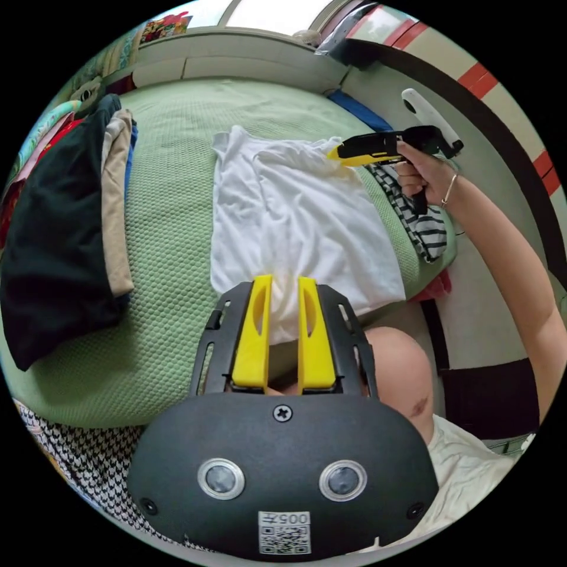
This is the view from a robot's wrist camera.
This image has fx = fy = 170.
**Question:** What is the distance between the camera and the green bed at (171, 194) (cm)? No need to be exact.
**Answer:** Close to 18 centimeters.

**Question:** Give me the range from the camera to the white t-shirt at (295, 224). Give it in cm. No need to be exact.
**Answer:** Close to 21 centimeters.

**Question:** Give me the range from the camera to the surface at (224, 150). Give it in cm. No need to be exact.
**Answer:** About 22 centimeters.

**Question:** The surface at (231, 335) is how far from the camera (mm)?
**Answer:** Around 78 millimeters.

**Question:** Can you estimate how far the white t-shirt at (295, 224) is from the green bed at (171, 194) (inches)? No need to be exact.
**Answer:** ~7 inches

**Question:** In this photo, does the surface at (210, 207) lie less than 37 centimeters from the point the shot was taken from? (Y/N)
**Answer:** Y

